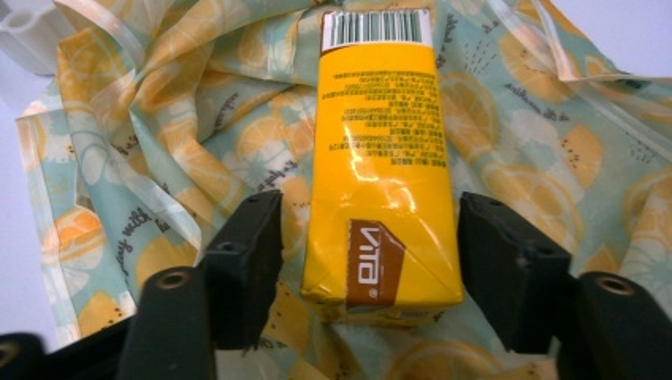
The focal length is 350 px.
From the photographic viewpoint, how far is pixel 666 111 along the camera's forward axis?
13.4 cm

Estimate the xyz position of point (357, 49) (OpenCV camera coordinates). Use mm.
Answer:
(8, -48, 116)

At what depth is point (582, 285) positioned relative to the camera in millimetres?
62

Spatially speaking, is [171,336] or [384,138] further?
[384,138]

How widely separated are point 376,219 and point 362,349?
64 mm

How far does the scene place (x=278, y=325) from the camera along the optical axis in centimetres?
12.0

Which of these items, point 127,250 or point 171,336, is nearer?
point 171,336

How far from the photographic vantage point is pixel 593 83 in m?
0.153

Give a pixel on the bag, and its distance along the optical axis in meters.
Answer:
[159,135], 0.137 meters

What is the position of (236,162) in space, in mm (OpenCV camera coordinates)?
(-49, -15, 173)

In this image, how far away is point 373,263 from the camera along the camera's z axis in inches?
3.40

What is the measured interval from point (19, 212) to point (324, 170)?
16.6cm

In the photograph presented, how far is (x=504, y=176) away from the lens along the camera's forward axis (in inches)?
5.89

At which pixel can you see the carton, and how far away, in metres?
(381, 159), 0.098 metres

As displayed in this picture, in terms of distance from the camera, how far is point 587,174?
14.7cm

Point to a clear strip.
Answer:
(555, 54)

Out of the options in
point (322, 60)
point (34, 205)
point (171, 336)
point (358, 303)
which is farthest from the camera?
point (34, 205)

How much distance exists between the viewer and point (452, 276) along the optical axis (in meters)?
0.081

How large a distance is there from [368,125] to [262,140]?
8.9cm
